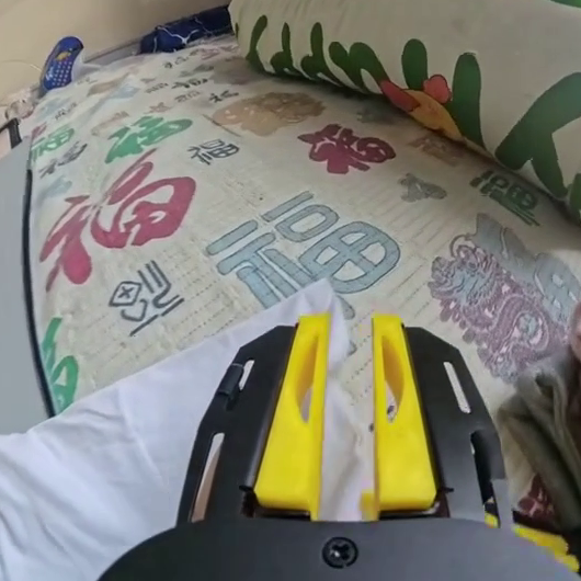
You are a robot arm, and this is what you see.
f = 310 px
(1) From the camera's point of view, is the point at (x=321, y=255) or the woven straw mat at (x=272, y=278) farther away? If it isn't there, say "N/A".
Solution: N/A
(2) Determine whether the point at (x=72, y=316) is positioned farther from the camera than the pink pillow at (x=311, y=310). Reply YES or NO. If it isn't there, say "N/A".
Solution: N/A
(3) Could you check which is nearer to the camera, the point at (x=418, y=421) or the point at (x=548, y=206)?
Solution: the point at (x=418, y=421)
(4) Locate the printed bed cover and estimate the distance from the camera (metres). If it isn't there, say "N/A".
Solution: (x=257, y=191), 0.363 metres
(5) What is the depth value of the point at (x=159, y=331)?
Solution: 0.258 metres
